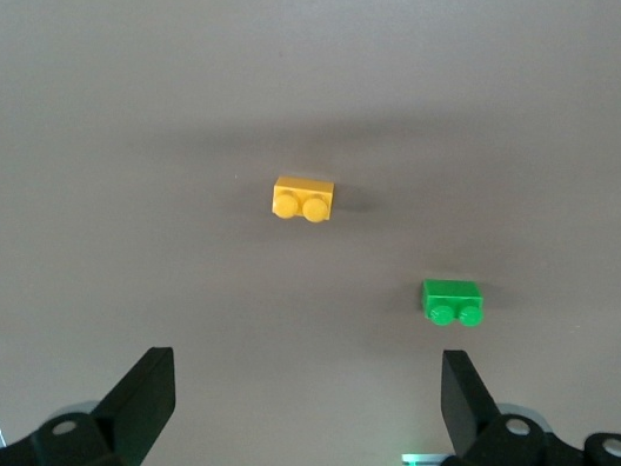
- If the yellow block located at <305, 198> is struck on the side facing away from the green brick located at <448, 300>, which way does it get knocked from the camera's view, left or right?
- Right
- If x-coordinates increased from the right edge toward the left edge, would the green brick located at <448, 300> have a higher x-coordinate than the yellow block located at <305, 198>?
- No
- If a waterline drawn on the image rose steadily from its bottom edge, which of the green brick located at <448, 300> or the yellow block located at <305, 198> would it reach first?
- The green brick
